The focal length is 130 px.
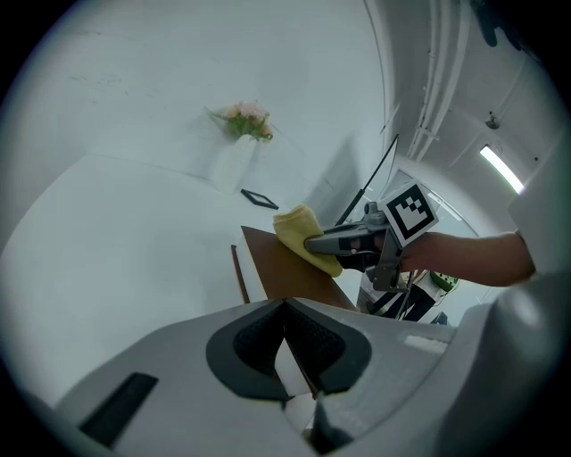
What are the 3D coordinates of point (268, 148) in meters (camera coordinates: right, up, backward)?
(-0.068, 0.361, -0.549)

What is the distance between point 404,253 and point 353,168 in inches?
58.84

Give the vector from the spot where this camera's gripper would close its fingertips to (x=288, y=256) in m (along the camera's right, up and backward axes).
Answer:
(-0.001, 0.009, -0.102)

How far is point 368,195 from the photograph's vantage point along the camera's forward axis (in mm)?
1866

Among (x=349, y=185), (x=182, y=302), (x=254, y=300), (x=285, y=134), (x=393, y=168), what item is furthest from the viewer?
(x=393, y=168)

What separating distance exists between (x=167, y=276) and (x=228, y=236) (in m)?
0.141

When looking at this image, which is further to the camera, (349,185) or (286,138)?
(349,185)

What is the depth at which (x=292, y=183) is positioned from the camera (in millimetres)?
816

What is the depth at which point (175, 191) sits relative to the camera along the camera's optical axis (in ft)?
0.862

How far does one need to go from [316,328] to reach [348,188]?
71.61 inches

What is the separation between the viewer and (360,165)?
1439mm

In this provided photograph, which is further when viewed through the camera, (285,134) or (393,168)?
(393,168)

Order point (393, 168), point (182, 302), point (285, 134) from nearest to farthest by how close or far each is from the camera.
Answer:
point (182, 302)
point (285, 134)
point (393, 168)

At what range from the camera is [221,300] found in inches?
5.50

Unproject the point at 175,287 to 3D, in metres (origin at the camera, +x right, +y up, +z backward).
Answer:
(-0.119, -0.064, -0.116)

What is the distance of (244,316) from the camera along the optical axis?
7.3 cm

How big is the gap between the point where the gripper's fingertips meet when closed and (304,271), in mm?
93

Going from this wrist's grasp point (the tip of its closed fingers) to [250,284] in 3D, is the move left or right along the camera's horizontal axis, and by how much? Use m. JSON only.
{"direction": "left", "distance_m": 0.051}

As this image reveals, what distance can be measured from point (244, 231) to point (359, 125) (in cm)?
131.2

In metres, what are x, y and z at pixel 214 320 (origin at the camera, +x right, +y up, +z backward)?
(-0.039, -0.052, -0.063)

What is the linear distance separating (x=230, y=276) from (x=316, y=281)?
126 mm

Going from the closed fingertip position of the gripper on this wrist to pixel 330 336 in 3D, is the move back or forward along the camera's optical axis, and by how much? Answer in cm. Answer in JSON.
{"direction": "back", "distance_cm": 5.4}

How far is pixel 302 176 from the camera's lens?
2.766 feet

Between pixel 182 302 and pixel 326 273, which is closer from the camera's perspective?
pixel 182 302

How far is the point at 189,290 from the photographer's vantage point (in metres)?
0.125

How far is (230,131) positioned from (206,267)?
45.6 cm

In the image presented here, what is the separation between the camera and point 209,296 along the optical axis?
0.440ft
